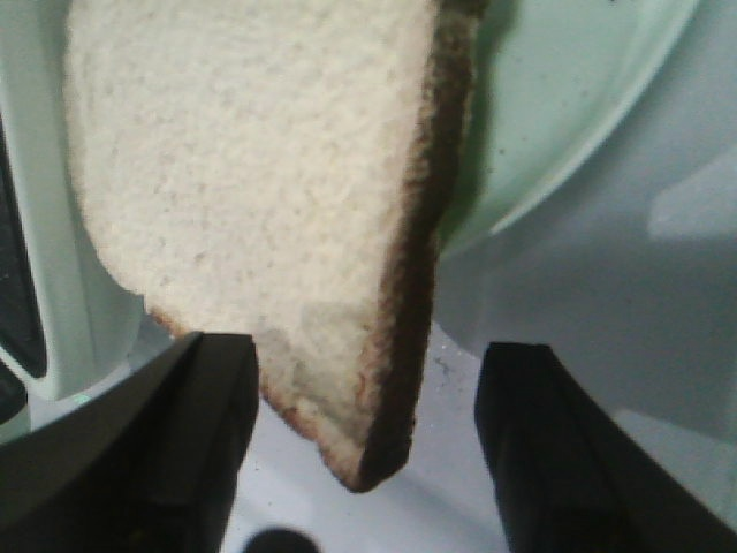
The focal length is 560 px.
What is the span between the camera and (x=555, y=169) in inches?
4.69

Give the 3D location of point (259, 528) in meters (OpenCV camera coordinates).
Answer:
(-0.048, 0.122, 0.250)

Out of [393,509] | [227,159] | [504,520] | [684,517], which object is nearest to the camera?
[684,517]

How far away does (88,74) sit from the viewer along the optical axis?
0.170 m

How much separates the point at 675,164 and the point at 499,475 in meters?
0.067

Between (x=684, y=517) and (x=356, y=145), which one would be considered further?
(x=356, y=145)

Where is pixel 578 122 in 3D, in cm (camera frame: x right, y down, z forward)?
(4.1, -2.5, 11.1)

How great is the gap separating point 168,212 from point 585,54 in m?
0.112

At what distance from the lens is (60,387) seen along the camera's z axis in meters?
0.212

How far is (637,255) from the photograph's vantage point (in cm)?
11.7

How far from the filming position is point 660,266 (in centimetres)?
11.5

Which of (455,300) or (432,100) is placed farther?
(455,300)

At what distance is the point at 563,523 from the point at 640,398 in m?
0.062

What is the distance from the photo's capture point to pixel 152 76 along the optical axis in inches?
5.91

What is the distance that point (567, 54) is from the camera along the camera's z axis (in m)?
0.111

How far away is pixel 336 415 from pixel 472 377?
0.046 meters

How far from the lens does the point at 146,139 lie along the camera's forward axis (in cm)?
15.7

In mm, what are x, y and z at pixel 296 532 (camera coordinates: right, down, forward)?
(-30, 114, 230)

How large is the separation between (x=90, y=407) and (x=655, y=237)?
4.16 inches

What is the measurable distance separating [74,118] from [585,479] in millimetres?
177

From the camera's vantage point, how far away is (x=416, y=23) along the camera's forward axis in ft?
0.334

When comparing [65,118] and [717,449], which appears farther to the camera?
[65,118]

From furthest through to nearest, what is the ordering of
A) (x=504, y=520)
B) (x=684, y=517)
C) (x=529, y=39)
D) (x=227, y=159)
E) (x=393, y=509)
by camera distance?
(x=393, y=509) → (x=227, y=159) → (x=529, y=39) → (x=504, y=520) → (x=684, y=517)
